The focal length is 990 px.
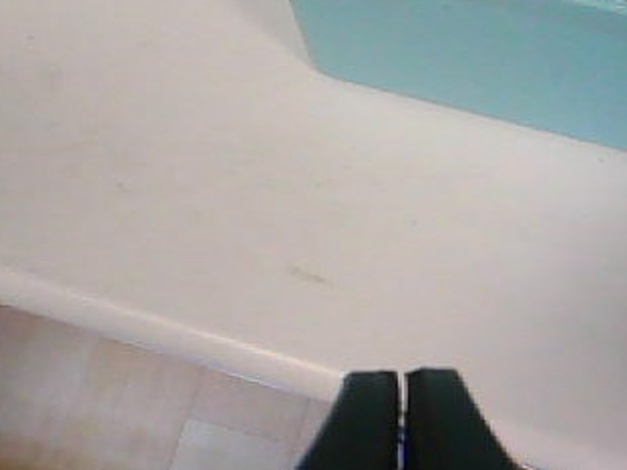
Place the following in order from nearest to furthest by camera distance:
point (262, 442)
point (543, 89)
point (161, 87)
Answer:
point (543, 89) < point (161, 87) < point (262, 442)

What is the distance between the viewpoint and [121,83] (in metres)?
0.386

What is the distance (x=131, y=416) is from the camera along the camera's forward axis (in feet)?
3.398

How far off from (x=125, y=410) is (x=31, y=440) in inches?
3.78

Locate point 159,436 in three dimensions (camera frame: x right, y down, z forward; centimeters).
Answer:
(-15.4, 20.4, 102.8)

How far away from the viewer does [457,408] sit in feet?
0.333

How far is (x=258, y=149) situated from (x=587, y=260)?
12.9cm

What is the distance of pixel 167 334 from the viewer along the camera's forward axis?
1.161 feet

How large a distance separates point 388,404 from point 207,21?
0.312m

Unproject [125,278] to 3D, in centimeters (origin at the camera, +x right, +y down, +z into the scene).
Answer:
(-6.6, 1.5, 35.9)

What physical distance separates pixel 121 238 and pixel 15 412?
0.742 meters

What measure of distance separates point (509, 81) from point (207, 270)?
0.126 metres

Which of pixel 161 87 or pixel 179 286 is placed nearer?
pixel 179 286

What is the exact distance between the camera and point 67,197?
371mm

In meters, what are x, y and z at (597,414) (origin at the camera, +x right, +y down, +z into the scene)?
(0.097, 0.061, 0.333)

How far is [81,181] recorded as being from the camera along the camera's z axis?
1.223 feet

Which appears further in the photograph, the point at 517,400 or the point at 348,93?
the point at 348,93

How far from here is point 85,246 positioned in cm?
36.4

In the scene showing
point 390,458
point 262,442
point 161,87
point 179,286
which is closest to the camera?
point 390,458

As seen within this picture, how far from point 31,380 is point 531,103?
0.820m

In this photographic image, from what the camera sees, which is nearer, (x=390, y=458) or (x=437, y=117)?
(x=390, y=458)

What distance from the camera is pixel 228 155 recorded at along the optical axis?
0.373 metres

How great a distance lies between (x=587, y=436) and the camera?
1.086 ft
